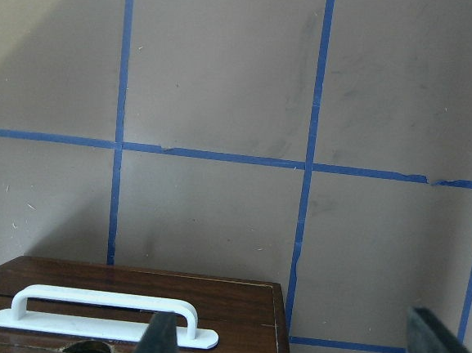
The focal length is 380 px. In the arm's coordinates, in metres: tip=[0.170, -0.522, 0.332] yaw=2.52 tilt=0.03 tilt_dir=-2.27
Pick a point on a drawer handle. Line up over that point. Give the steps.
Drawer handle: pixel (15, 317)
Where the gripper would land: (272, 206)
Offset right in the image ≈ -0.233 m
Offset up in the image ≈ -0.072 m
Image right, in the arm's axes = (cos(yaw), sin(yaw)) = (cos(2.52), sin(2.52)) = (-0.813, 0.582)
Image up, in the arm's axes = (-sin(yaw), cos(yaw)) = (-0.582, -0.813)
Move = offset right × image right + offset up × image up = -0.233 × (-0.813, 0.582) + (-0.072) × (-0.582, -0.813) = (0.231, -0.077) m
New position = tip + move = (0.170, -0.522) + (0.231, -0.077) = (0.401, -0.599) m
Distance to move = √(0.231² + (-0.077)²) = 0.243 m
Lined up before the move (within 0.02 m)? 0.243 ≥ 0.02, so no
